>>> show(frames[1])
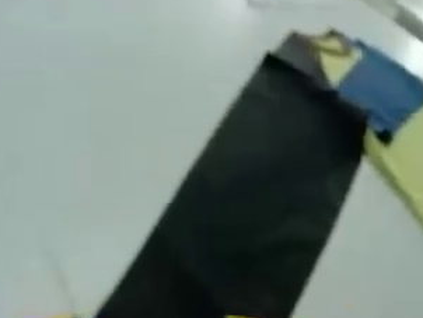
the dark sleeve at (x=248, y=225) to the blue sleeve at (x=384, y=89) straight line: 34.0 cm
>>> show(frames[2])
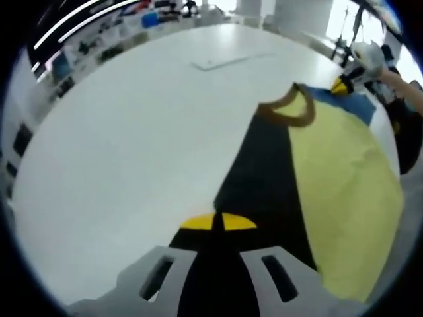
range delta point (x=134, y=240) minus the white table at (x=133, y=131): -7.0 cm
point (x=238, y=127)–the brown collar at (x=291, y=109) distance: 9.6 cm
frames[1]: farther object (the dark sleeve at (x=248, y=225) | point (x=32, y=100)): point (x=32, y=100)
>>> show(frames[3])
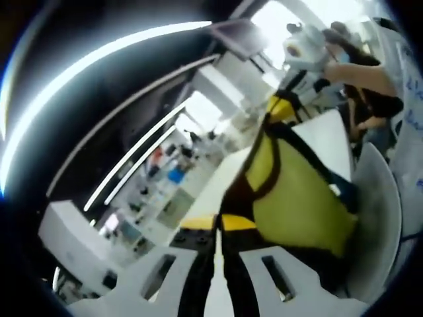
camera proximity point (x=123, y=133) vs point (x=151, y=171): point (x=123, y=133)
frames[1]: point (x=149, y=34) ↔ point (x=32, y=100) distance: 17.0 cm
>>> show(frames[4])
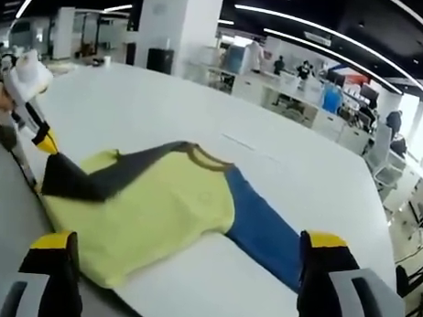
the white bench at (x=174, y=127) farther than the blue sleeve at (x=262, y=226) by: 28.9 cm
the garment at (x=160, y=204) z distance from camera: 35.4 cm
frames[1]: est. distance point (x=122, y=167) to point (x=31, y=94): 12.4 cm
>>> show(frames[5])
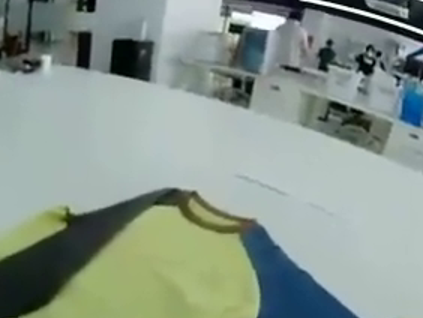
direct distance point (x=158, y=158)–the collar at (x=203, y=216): 24.5 cm
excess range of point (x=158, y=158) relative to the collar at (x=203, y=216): 19.7 cm
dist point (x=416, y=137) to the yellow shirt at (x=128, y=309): 238.1 cm
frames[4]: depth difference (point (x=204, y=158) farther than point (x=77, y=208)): 24.7 cm
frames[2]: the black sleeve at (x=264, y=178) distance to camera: 13.4 cm
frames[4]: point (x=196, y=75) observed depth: 324.3 cm
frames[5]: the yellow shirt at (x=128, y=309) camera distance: 31.5 cm
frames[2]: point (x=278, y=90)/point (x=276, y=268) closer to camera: point (x=276, y=268)
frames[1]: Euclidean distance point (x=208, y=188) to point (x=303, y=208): 6.8 cm
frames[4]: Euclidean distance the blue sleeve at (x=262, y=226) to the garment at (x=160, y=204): 20.7 cm
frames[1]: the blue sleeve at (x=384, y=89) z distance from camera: 37.8 cm
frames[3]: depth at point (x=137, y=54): 187.0 cm
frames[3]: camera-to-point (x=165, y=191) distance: 243.3 cm
